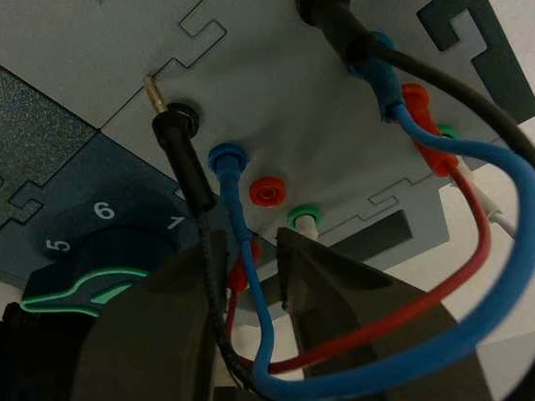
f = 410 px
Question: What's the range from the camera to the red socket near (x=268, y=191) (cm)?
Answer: 15.5 cm.

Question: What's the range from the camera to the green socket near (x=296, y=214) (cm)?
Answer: 16.2 cm.

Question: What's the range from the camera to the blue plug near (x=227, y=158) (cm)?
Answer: 13.9 cm.

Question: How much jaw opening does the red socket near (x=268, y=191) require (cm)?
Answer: 1.4 cm.

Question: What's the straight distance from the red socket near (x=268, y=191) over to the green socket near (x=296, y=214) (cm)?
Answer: 1.7 cm.

